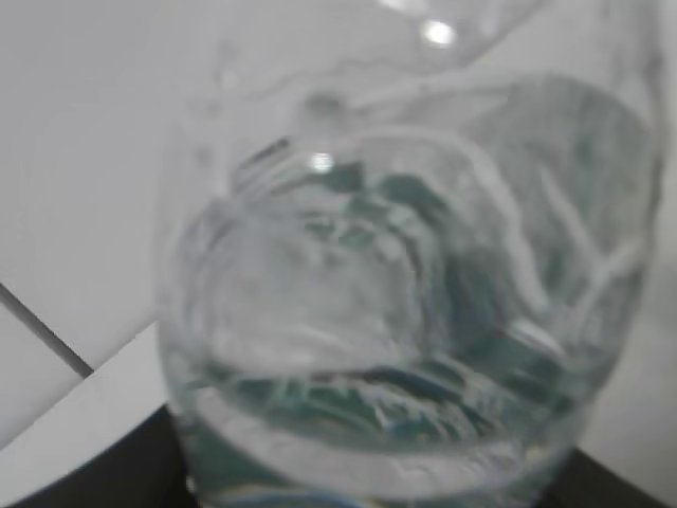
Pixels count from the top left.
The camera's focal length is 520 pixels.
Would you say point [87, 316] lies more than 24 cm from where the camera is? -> yes
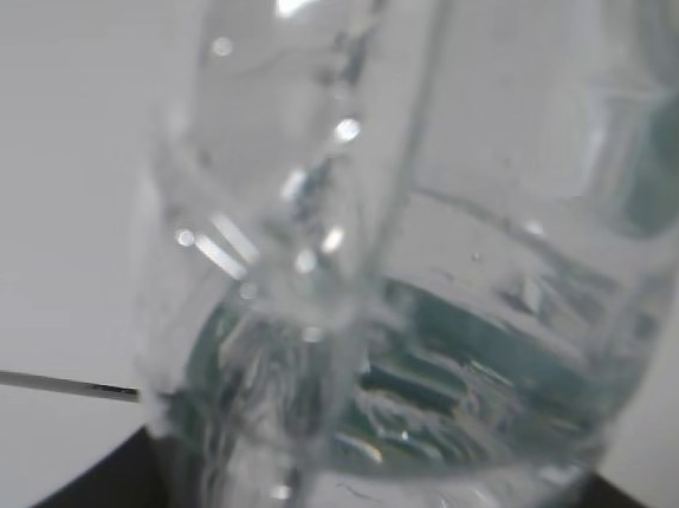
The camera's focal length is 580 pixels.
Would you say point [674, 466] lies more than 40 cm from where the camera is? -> no
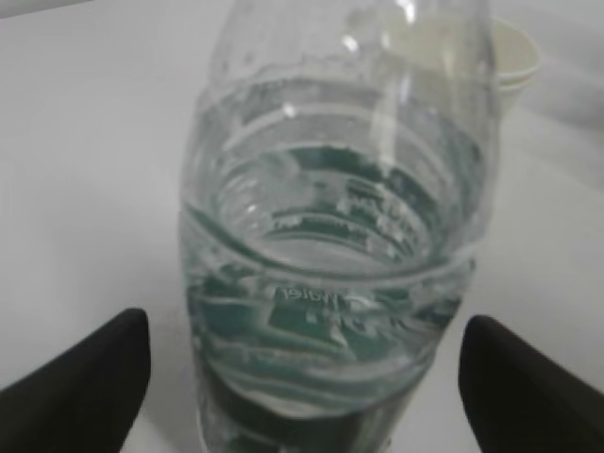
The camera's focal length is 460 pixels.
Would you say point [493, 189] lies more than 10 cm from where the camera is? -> yes
